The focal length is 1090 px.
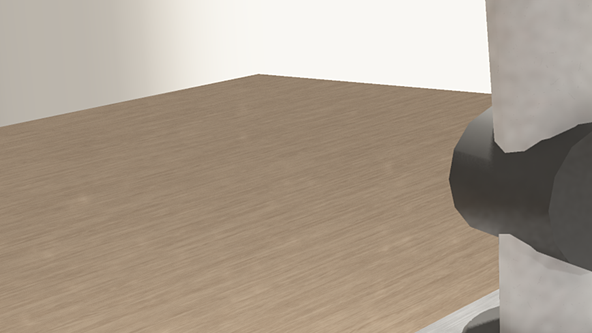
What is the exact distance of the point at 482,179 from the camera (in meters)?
0.70

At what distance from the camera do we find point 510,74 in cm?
66.5

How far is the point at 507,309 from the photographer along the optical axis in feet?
2.34

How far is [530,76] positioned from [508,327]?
6.66 inches

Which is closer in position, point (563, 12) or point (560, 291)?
point (563, 12)

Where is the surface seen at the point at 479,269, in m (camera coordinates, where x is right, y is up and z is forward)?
(0.492, -0.277, 2.919)

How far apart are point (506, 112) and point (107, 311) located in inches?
87.20

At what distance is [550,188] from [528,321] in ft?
0.34

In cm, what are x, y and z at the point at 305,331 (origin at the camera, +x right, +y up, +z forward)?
(2.2, -38.7, 256.4)

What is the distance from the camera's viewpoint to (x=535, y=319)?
27.37 inches

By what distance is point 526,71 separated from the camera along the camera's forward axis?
657 millimetres

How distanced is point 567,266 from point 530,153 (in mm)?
77

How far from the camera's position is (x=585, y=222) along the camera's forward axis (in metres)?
0.66

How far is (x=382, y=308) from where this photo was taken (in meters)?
2.68

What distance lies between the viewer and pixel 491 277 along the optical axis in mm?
2856

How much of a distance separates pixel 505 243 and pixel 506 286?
0.03 m

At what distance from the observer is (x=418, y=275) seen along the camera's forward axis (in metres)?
2.90

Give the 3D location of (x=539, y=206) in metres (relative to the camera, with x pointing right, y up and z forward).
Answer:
(0.145, -0.024, 0.649)

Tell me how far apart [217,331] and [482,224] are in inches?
75.89
